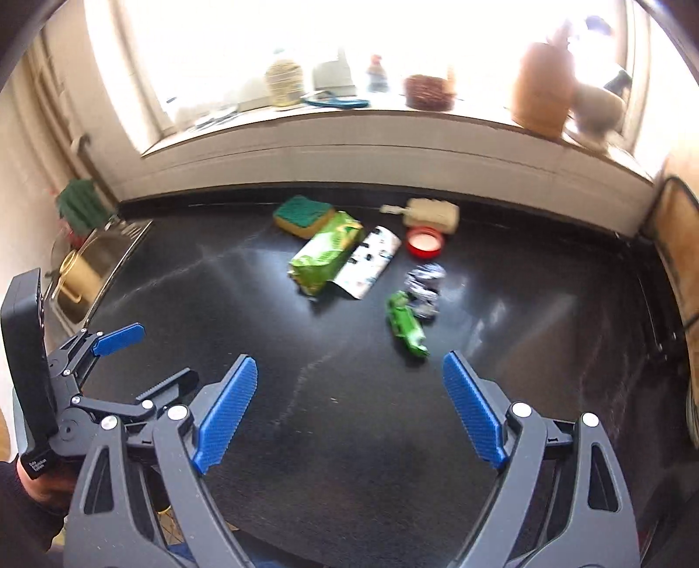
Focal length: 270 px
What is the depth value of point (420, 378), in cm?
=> 27.8 centimetres.
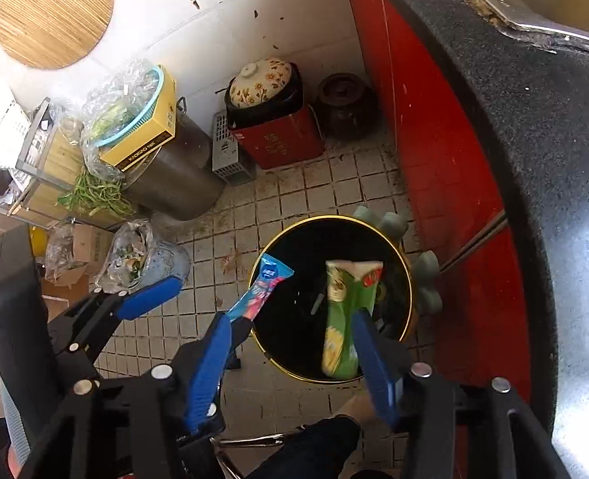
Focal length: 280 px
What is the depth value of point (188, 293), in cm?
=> 106.6 centimetres.
